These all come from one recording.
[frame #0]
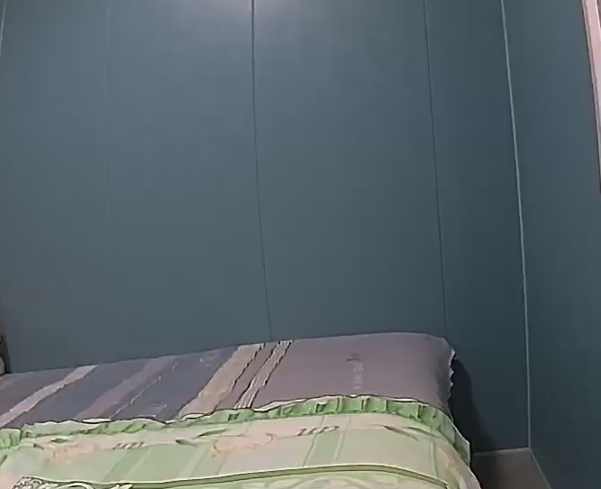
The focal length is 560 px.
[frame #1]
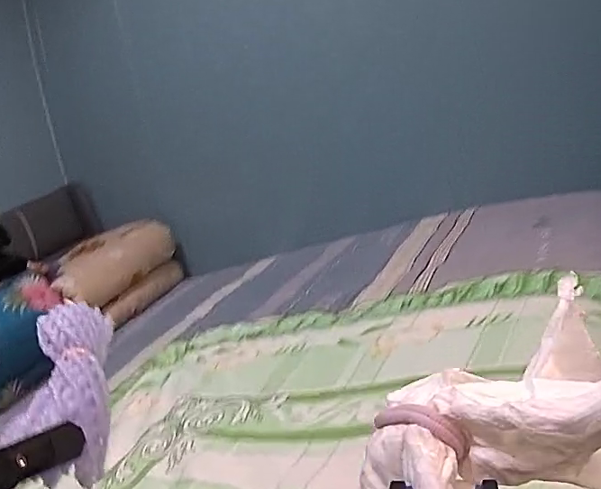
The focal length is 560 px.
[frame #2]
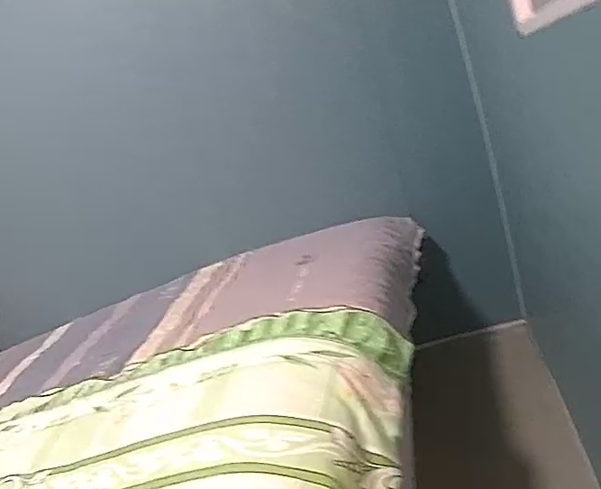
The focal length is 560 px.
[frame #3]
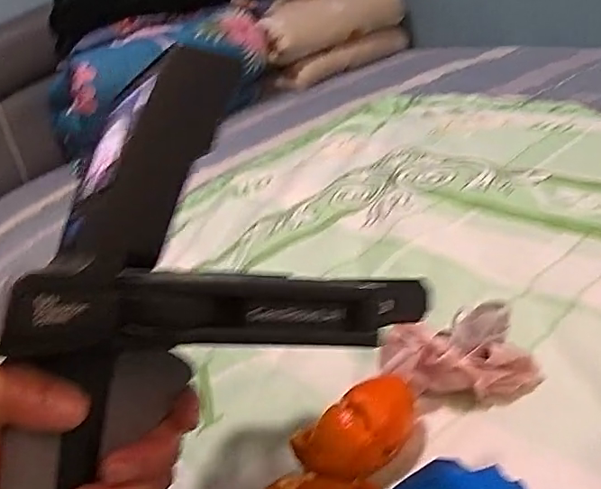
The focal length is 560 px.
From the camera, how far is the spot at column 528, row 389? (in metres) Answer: 0.28m
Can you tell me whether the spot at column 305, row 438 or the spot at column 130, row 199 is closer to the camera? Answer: the spot at column 130, row 199
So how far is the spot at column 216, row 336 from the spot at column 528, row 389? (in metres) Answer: 0.20m
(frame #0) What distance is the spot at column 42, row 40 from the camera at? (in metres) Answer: 2.09m
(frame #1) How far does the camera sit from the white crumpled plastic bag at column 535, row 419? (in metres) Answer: 0.11m
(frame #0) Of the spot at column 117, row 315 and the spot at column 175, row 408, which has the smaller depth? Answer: the spot at column 175, row 408
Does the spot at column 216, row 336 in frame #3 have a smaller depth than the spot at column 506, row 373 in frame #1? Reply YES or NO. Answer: YES
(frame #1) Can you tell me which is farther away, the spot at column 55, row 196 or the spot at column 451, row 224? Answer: the spot at column 55, row 196
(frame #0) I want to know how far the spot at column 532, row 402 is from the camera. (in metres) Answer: 1.68m
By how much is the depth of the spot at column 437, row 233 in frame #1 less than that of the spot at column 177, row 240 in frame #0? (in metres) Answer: 0.43m
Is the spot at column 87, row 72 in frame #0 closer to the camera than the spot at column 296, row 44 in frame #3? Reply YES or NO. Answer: NO
